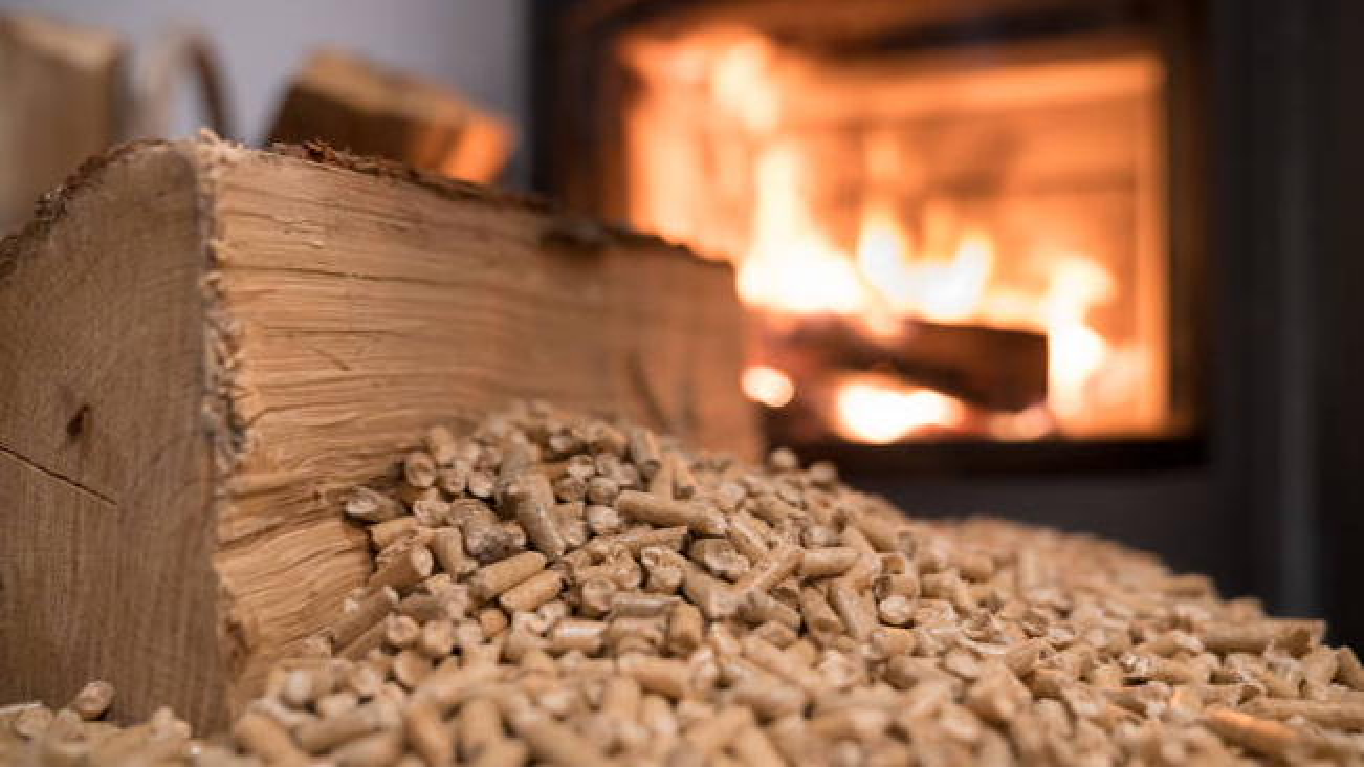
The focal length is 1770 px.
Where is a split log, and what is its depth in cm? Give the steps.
Location: (920, 357)
Endpoints: (761, 338), (1046, 371)
Apparent span = √((1046 − 761)² + (371 − 338)²) = 287 px
Real span ≈ 20.0 cm
Depth = focal length × real span / apparent span = 1770 × 20.0 / 287 = 123.3 cm
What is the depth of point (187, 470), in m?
0.75
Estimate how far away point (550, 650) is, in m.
0.75
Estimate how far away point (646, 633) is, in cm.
74.9
